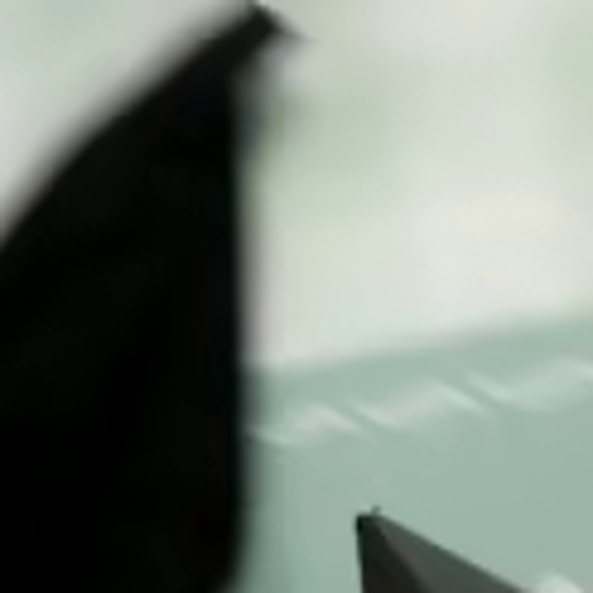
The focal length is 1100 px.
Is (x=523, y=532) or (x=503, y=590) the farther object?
(x=523, y=532)

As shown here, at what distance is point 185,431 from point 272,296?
54mm

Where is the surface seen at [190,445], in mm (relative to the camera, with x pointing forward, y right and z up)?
(359, -34, -49)

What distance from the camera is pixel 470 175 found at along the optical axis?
31.9 centimetres

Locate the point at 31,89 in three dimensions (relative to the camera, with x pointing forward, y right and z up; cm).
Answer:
(36.3, -8.8, 7.0)

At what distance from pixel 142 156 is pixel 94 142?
0.063ft

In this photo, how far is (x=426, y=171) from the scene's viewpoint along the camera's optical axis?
323 mm

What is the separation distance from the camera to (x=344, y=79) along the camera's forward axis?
326 millimetres

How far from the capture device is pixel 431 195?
0.323 m

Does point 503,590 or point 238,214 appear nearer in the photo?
point 503,590

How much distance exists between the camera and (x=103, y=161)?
1.155ft

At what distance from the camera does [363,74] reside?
1.064ft

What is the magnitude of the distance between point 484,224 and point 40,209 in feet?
0.471

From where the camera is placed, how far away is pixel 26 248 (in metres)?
0.365

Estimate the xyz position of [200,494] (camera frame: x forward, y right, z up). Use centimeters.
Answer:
(36.1, -3.1, -6.5)

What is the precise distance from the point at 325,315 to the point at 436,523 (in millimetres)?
70

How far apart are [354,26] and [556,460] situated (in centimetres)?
13.6

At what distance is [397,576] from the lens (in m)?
0.177

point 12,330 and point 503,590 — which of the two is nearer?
point 503,590

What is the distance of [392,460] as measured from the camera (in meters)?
0.340

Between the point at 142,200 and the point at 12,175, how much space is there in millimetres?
55
